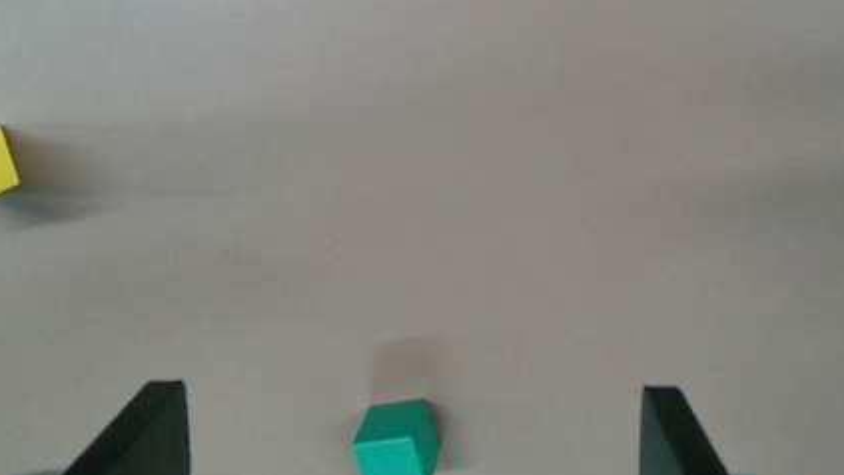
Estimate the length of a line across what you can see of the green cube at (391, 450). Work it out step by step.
True span ≈ 6.7 cm
Edges: (355, 456), (439, 443)
Span in the image = √((439 − 355)² + (456 − 443)²) = 85 px
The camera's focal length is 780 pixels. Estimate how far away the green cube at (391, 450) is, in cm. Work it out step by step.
Distance from the camera = focal length × true span ÷ span in the image = 780 × 6.7 ÷ 85 = 61.5 cm
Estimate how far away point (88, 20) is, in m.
0.568
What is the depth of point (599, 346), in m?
0.575
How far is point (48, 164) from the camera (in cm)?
60.1
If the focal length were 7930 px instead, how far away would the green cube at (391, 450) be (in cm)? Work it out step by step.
Distance from the camera = focal length × true span ÷ span in the image = 7930 × 6.7 ÷ 85 = 625.1 cm
